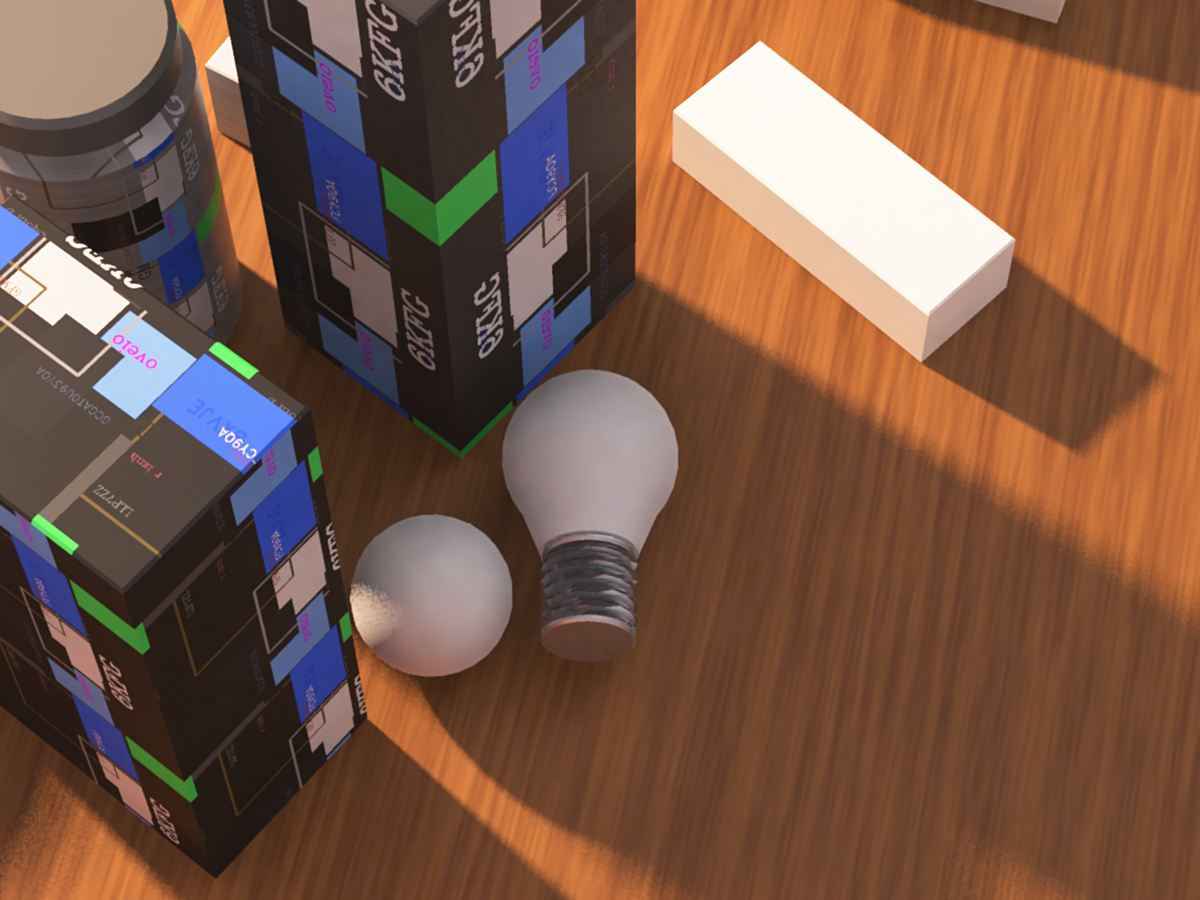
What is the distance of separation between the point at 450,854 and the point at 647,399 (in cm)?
13.1

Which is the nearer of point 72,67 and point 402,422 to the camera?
point 72,67

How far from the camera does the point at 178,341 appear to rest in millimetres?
647

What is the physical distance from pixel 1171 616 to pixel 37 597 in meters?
0.309

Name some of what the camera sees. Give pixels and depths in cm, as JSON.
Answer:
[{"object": "bulb", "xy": [589, 502], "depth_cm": 76.4}, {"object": "ball", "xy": [431, 595], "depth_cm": 74.9}]

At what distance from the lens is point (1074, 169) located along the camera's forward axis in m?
0.865

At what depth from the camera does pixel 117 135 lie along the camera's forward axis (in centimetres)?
72.8

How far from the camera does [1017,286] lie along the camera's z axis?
33.23 inches

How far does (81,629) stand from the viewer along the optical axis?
66.1 centimetres

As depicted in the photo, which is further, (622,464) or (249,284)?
(249,284)

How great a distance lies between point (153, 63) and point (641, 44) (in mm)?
207

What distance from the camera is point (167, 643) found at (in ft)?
2.125

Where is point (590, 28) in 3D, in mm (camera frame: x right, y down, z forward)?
(-2, -104, 722)

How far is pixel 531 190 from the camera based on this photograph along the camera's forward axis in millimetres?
749

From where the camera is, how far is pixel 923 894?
2.459ft

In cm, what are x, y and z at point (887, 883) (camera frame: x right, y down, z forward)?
(7.4, 11.2, 75.1)

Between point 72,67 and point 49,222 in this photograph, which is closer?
point 49,222

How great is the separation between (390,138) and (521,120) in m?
0.037
